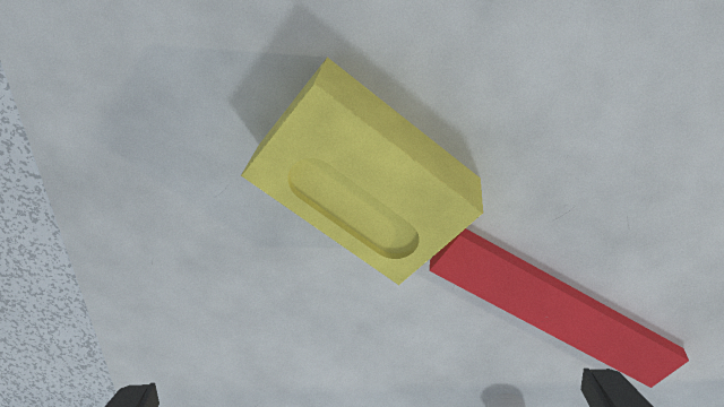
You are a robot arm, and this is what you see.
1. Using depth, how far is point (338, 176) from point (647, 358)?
0.238 m
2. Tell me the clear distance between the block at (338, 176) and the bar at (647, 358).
0.014 m
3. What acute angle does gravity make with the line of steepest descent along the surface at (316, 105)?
90 degrees
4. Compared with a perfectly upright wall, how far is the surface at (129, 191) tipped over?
90 degrees
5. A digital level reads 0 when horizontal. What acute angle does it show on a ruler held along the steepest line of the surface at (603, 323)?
0 degrees
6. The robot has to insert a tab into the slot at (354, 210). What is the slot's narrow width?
0.028 m
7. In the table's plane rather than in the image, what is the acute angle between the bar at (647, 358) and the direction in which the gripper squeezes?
31 degrees
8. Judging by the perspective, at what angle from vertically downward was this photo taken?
34 degrees
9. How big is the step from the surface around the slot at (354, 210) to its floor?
0.005 m
